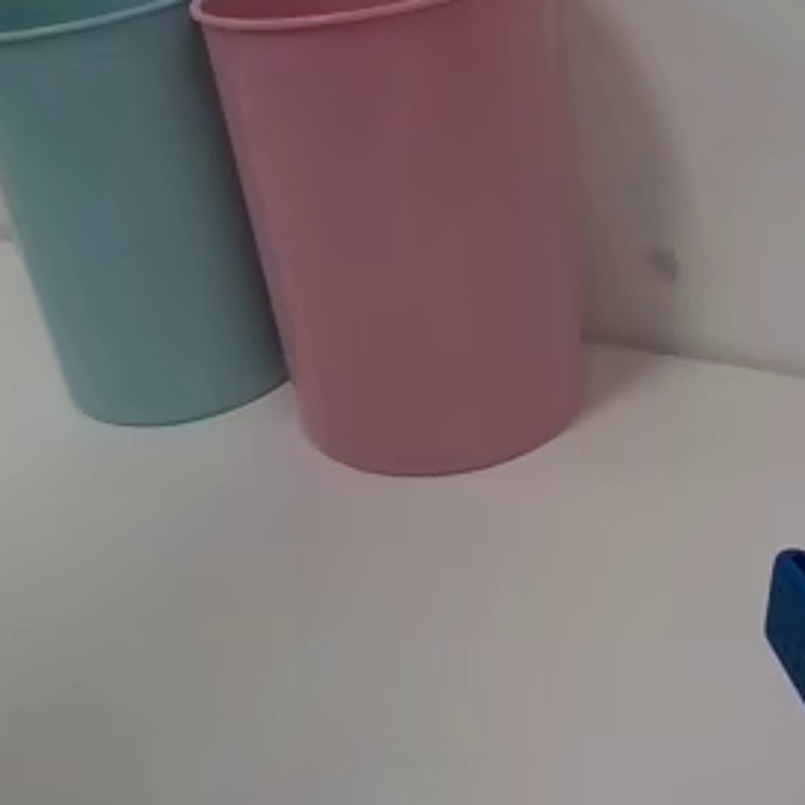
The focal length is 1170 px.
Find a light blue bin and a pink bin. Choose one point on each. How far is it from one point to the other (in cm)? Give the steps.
Light blue bin: pixel (105, 131), depth: about 55.6 cm
Pink bin: pixel (403, 158), depth: about 47.5 cm
Difference across the image: about 13.9 cm
Depth difference = 55.6 - 47.5 = 8.1 cm
Total distance = sqrt(difference across the image^2 + depth difference^2) = sqrt(13.9^2 + 8.1^2) = 16.1 cm
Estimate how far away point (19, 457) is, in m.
0.625
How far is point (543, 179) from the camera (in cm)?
51.3
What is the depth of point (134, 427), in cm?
63.3
